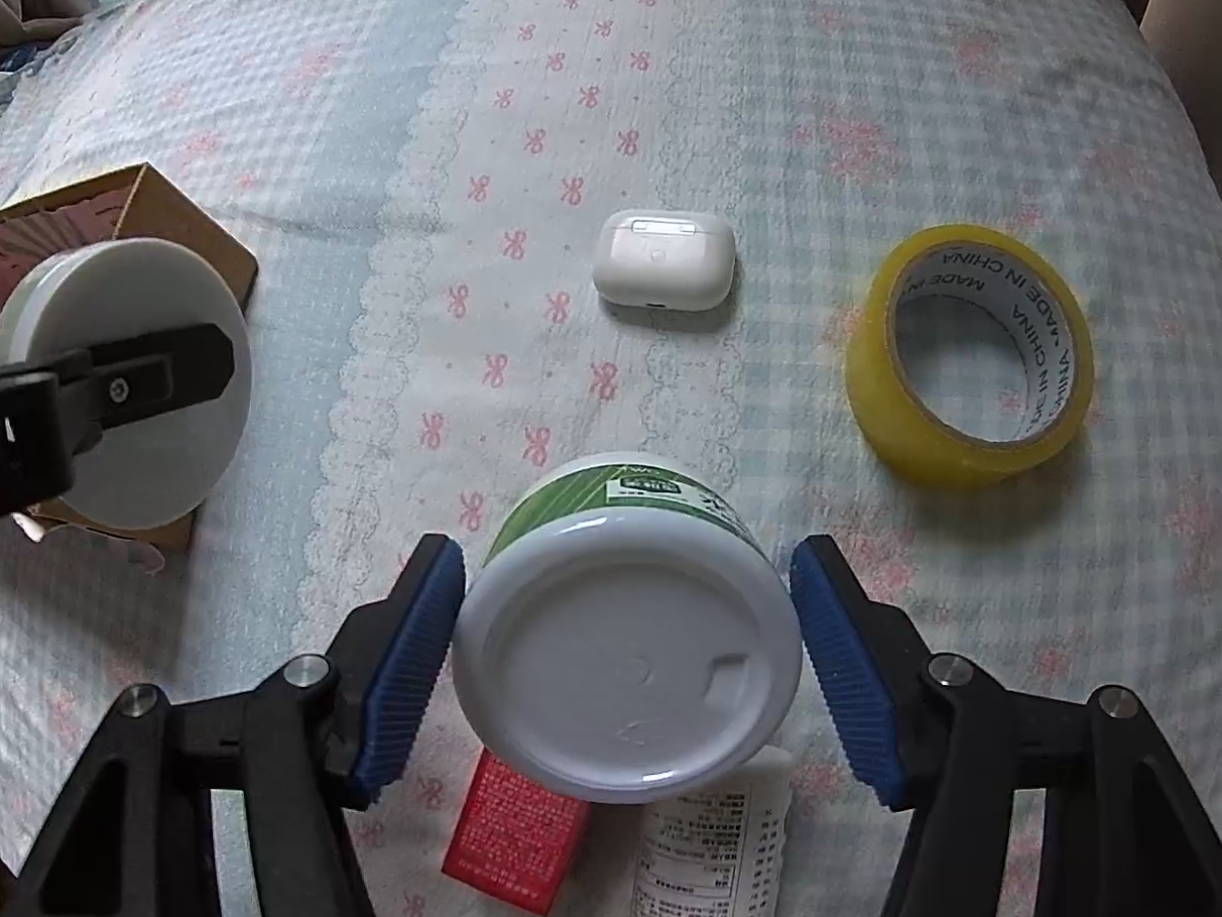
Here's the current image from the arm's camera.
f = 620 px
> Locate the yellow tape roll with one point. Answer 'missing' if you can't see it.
(x=971, y=356)
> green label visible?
Yes.
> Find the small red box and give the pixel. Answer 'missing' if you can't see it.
(x=512, y=830)
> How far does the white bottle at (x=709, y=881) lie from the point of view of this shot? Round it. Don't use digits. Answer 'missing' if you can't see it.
Six inches.
